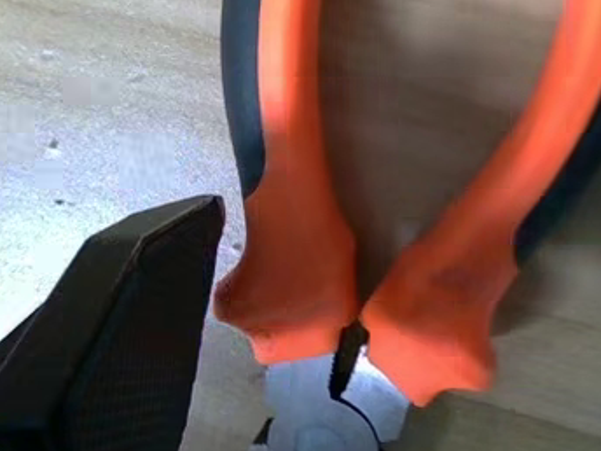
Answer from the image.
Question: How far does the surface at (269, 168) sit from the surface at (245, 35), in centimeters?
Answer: Around 1.8 centimeters

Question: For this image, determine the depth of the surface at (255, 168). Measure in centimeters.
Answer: Around 9.7 centimeters

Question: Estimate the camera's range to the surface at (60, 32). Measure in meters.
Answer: Around 0.115 meters

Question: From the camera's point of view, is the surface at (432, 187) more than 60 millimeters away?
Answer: Yes

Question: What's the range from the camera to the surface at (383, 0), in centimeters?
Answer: Around 10.1 centimeters

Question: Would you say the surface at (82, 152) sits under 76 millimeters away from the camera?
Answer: No

